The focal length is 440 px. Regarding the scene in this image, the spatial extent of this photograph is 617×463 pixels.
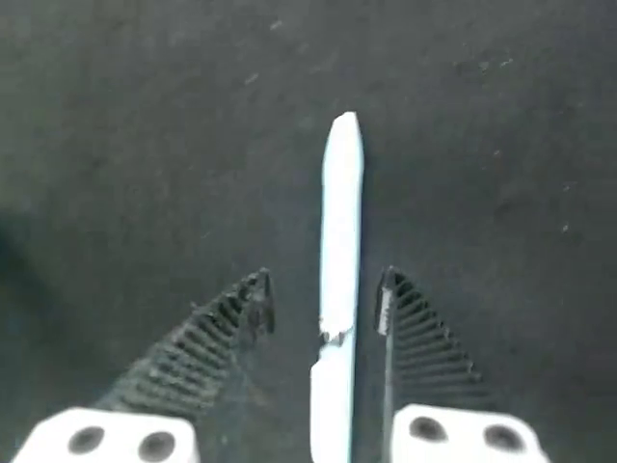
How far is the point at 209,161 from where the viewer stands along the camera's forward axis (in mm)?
163

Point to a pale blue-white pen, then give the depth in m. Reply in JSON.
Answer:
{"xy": [340, 211], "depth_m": 0.158}

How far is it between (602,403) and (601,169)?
0.095 metres

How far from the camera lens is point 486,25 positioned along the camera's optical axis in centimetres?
14.6

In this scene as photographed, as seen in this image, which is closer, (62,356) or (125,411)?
(125,411)

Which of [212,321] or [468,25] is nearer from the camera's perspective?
[212,321]

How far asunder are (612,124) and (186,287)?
0.544 ft

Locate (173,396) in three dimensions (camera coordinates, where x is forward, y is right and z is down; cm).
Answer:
(8.5, -2.5, 3.3)

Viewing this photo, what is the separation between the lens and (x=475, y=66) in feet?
0.490

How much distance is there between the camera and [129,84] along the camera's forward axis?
0.158 metres

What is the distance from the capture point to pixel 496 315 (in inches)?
6.65

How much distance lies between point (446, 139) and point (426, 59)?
0.028 m

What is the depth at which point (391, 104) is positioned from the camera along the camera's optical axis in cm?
15.4

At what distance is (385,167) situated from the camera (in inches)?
6.26

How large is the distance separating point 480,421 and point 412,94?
11.1 cm

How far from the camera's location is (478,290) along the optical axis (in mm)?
167

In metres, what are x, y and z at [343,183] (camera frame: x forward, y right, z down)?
(0.156, 0.014, -0.015)

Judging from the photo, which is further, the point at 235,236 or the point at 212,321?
the point at 235,236
